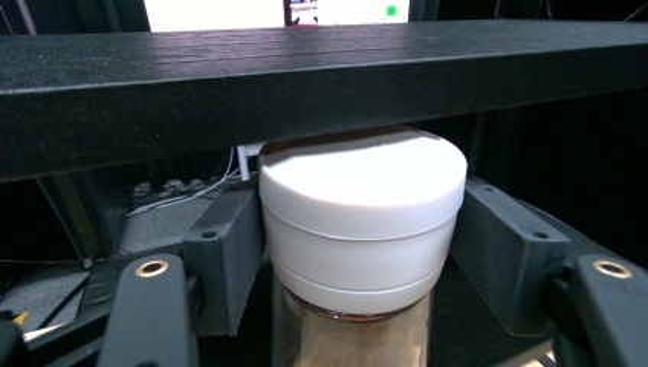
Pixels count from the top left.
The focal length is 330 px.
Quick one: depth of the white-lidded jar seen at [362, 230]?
approx. 0.071 m

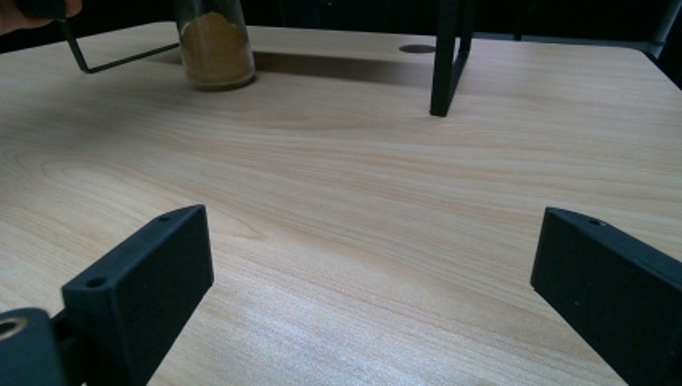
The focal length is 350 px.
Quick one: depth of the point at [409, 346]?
approx. 0.147 m

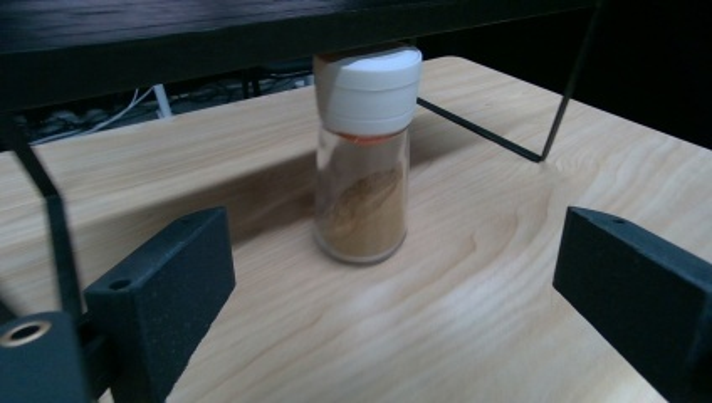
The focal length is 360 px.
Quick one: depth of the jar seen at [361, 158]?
approx. 0.241 m

